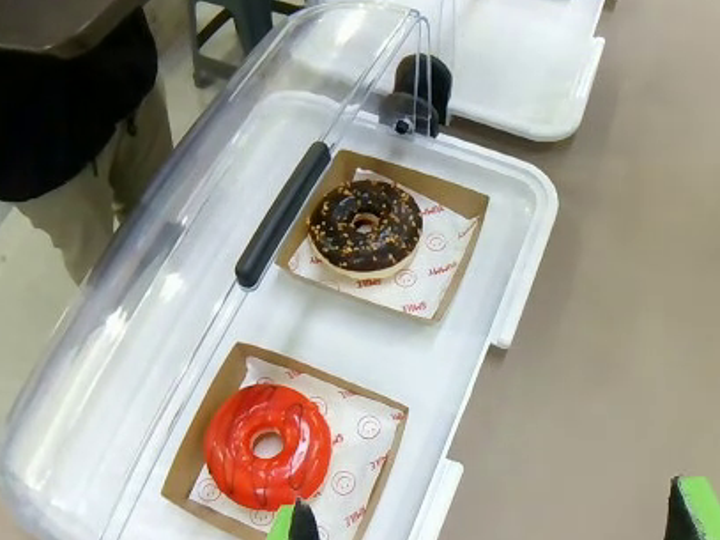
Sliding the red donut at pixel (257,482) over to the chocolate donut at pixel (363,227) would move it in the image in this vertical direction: up.
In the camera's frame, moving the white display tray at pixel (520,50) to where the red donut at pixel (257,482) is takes 22.5 cm to the left, 41.9 cm down and 26.7 cm back.
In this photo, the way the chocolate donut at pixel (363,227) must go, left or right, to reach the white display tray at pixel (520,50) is right.
